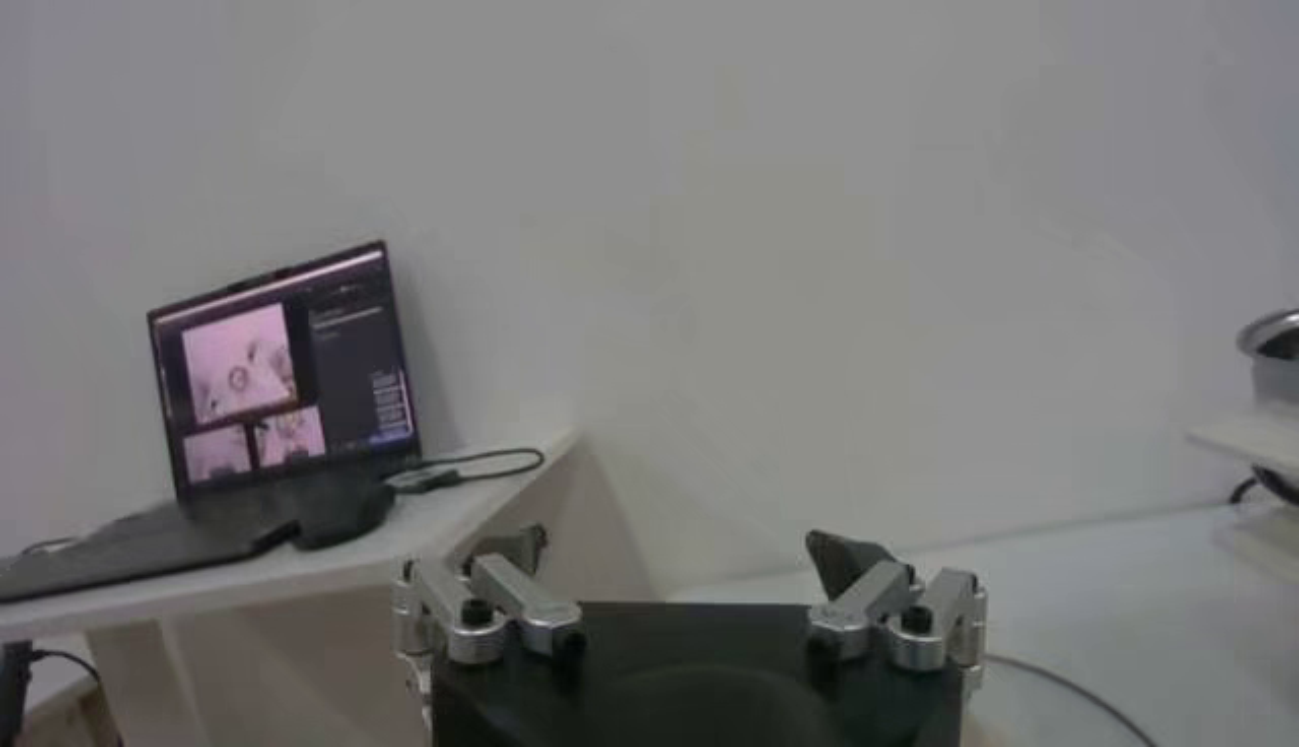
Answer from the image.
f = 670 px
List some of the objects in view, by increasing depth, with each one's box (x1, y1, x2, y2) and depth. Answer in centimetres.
black computer mouse: [292, 481, 396, 550]; 50.2 cm
black cable: [388, 447, 546, 495]; 62.0 cm
black laptop: [0, 242, 420, 603]; 80.0 cm

